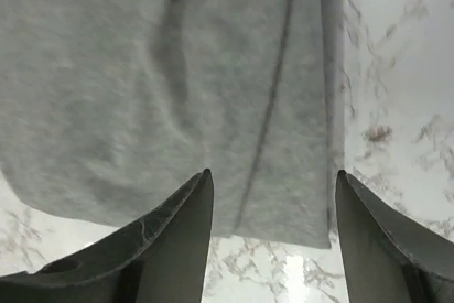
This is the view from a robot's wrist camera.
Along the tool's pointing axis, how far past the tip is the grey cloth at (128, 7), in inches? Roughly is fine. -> 3 in.
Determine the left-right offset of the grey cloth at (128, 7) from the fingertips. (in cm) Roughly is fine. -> Left by 6 cm.
